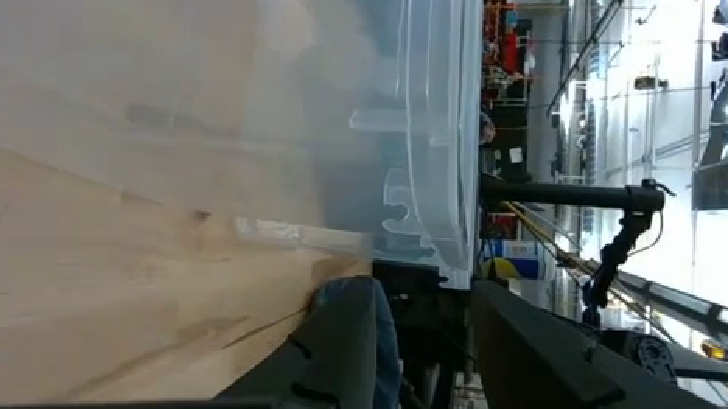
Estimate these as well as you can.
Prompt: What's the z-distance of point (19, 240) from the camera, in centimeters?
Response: 14.5

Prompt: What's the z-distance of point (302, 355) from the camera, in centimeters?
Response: 7.1

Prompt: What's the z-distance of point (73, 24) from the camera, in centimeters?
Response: 15.9

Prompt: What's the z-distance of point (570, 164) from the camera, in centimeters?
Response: 490.4

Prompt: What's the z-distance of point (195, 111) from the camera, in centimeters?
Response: 21.3

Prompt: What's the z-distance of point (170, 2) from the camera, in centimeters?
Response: 19.8

